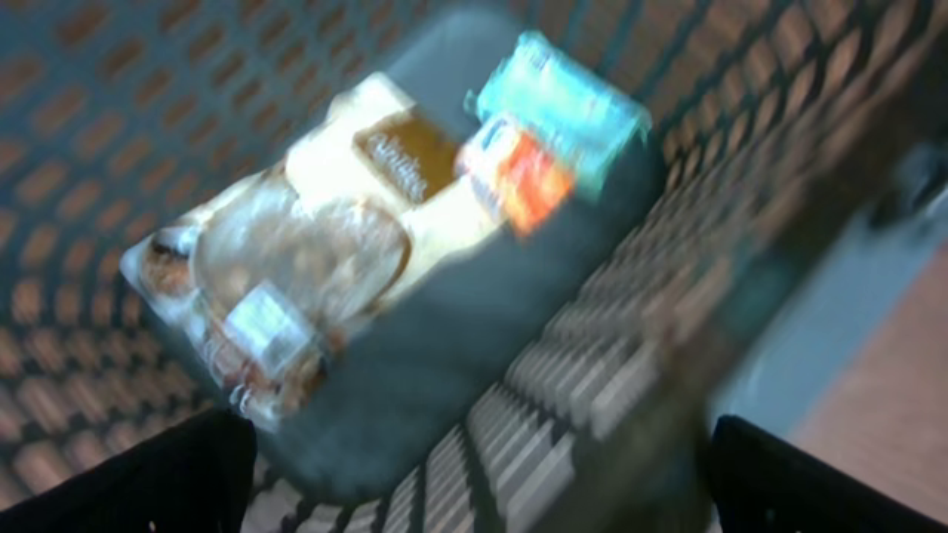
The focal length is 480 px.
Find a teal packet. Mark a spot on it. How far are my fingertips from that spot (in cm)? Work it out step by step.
Where the fingertips would meet: at (470, 437), depth ≈ 9.5 cm
Teal packet: at (581, 116), depth ≈ 34.2 cm
Ahead = object depth - fingertip depth = 34.2 - 9.5 = 24.7 cm
Right of the fingertips ≈ 7.6 cm
Down from the fingertips ≈ -14.2 cm
Total distance = sqrt(ahead^2 + right^2 + down^2) = sqrt(24.7^2 + 7.6^2 + (-14.2)^2) = 29.5 cm
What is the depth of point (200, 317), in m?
0.298
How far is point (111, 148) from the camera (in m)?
0.244
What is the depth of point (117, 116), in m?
0.235
